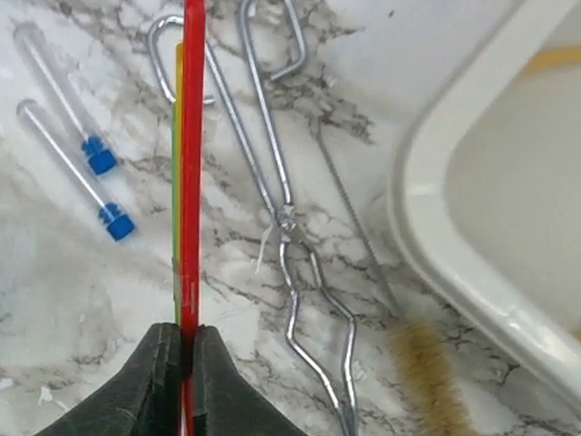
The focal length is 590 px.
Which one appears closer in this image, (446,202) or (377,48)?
(446,202)

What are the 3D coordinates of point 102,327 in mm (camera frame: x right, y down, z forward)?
(-96, 55, 286)

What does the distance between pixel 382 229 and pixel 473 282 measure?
5.69 inches

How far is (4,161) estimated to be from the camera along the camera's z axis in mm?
283

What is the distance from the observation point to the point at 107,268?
288 millimetres

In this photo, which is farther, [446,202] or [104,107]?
[104,107]

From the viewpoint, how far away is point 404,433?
304 millimetres

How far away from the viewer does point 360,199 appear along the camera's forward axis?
1.007ft

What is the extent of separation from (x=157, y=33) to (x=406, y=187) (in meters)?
0.188

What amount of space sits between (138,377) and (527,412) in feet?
0.884

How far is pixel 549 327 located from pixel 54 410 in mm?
232

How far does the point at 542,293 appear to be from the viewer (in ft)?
1.032

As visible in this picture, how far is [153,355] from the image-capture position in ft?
0.374

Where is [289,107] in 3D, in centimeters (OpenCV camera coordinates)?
(-0.2, -5.5, 30.5)

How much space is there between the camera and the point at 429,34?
1.039ft

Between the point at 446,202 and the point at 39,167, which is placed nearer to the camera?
the point at 446,202

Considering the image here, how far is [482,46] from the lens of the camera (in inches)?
6.58

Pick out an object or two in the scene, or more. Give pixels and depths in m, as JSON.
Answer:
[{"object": "beige rectangular plastic tub", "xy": [458, 118], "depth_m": 0.163}]
